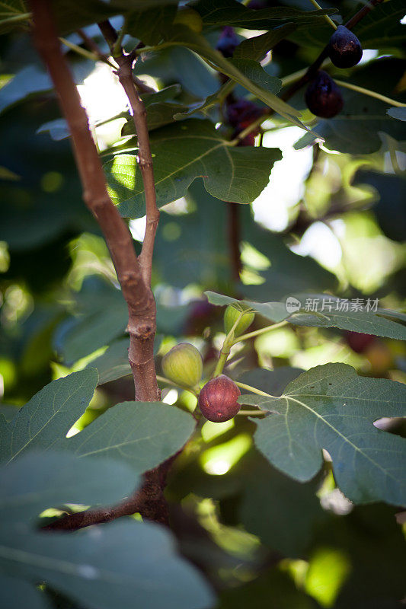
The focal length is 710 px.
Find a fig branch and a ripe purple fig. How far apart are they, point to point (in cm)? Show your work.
Fig branch: pixel (142, 146), depth ≈ 52.4 cm
Ripe purple fig: pixel (219, 400), depth ≈ 54.7 cm
Gap across the image ≈ 19.8 cm
Depth gap = 54.7 - 52.4 = 2.3 cm
Total distance = sqrt(gap across the image^2 + depth gap^2) = sqrt(19.8^2 + 2.3^2) = 19.9 cm
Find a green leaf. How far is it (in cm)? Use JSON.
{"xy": [190, 164], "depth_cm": 63.5}
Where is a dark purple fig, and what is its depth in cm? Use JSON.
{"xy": [324, 96], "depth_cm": 66.3}
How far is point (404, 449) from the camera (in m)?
0.50
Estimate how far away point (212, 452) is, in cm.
80.7
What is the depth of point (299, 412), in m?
0.55
